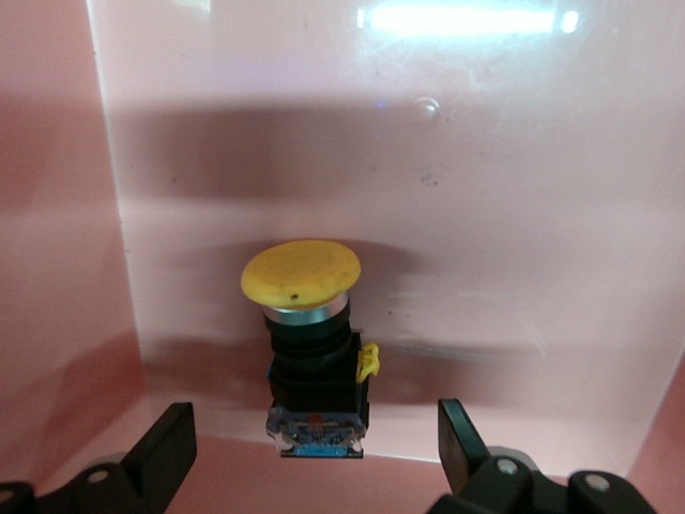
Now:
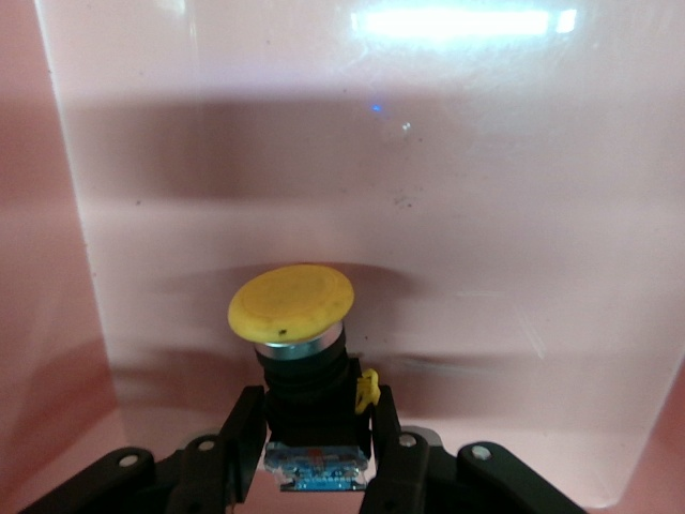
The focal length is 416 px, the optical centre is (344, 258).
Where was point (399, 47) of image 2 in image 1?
[408, 45]
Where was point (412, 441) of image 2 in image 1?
on the gripper
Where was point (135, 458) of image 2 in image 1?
on the gripper
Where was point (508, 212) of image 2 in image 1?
[514, 206]
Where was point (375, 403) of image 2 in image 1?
on the gripper
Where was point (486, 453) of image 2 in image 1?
on the gripper
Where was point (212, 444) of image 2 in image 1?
on the gripper
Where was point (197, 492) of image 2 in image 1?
on the gripper
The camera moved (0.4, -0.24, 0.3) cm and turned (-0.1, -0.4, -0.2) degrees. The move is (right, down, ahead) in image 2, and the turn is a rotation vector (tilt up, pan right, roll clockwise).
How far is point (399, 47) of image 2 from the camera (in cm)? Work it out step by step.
Same point in image 1: (408, 45)
Lens distortion: small
With the camera's turn undone = (408, 45) rotated by (0.1, 0.4, 0.2) degrees = (412, 44)
Parallax in x = 412 - 399 = 13 px
Pixels from centre = 412 - 344 = 68 px
Depth = (focal length * move right - pixels from centre * move ahead) / parallax = (416 * 0.4 - 68 * 0.3) / 13 = (166.4 - 20.4) / 13 = 146 / 13 = 11.2 cm
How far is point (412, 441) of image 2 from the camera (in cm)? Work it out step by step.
Same point in image 1: it moves with the camera, so can't triangulate
Depth by eye ~ 11.7 cm
